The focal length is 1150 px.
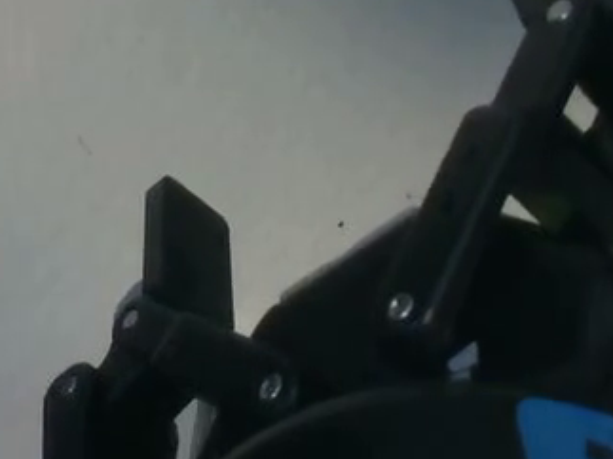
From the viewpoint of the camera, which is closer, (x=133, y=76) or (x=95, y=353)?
(x=133, y=76)

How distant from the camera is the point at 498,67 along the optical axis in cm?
52.8

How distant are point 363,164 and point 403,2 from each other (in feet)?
0.243

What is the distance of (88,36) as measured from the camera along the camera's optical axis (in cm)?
50.3

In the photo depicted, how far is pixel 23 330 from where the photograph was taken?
540 millimetres

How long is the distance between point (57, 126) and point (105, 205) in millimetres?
43

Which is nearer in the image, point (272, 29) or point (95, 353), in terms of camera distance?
point (272, 29)

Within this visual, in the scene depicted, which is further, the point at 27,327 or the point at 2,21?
the point at 27,327

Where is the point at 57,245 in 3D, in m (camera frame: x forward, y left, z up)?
(0.530, 0.116, -0.008)

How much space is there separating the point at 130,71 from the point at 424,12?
132 millimetres

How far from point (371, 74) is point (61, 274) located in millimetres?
170

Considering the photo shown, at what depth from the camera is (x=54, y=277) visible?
1.754ft

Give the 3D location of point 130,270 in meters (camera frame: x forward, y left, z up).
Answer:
(0.538, 0.083, -0.019)

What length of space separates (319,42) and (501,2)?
3.18 inches

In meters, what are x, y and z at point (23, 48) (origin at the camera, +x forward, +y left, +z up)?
(0.501, 0.125, 0.080)

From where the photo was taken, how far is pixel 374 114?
0.529 m

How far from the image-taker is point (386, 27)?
1.698ft

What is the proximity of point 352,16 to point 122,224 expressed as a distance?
0.461 feet

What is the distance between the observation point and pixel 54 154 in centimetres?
51.7

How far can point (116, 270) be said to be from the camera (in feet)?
1.761

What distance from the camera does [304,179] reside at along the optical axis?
0.534 metres
